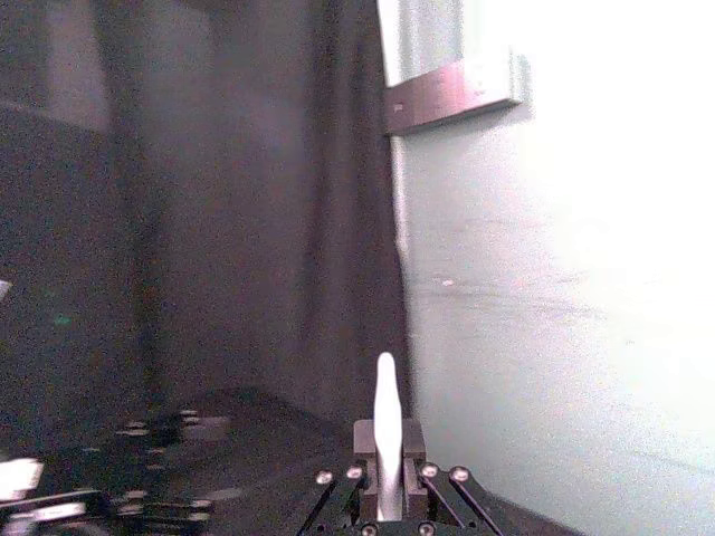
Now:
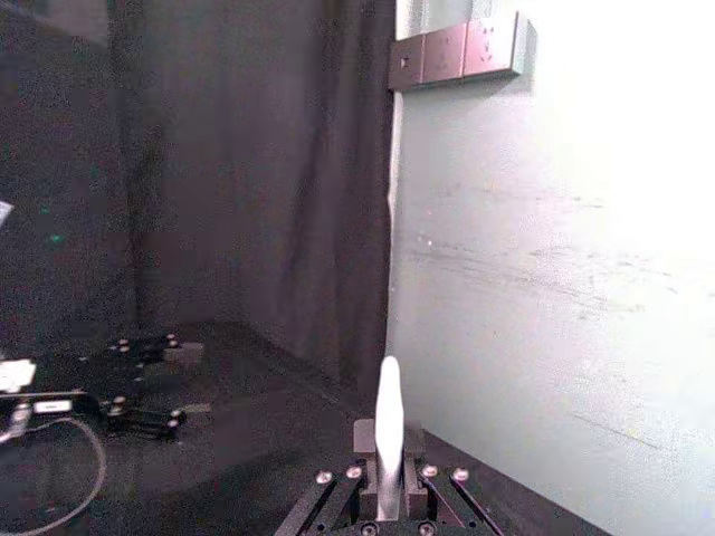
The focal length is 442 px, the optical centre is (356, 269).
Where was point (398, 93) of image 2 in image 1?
[396, 137]
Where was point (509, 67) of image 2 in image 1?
[506, 98]
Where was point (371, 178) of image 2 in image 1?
[378, 222]
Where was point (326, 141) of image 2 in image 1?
[329, 191]
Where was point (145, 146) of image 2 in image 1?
[148, 215]
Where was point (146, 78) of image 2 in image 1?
[146, 148]
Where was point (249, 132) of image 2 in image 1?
[251, 190]
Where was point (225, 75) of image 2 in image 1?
[223, 137]
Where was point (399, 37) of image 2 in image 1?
[390, 84]
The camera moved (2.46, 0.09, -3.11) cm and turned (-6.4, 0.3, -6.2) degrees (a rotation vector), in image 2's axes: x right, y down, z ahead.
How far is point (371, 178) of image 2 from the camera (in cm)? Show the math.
Match in image 1: (378, 222)
Lens distortion: small
With the camera's turn undone = (378, 222) rotated by (6.4, -0.3, 6.2) degrees = (384, 174)
Disparity in x = 384 - 371 = 13 px
Pixels from centre = 384 - 356 = 28 px
Depth = (focal length × move right - pixels from centre × move ahead) / disparity = (442 × 2.46 - 28 × (-3.11)) / 13 = (1087.32 - (-87.08)) / 13 = 1174.4 / 13 = 90.3 cm
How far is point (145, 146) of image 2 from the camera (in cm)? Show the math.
Match in image 1: (148, 215)
Lens distortion: small
With the camera's turn undone = (148, 215) rotated by (6.4, -0.3, 6.2) degrees = (150, 141)
Disparity in x = 150 - 145 = 5 px, too small to triangulate
Estimated depth ≈ 74.6 cm
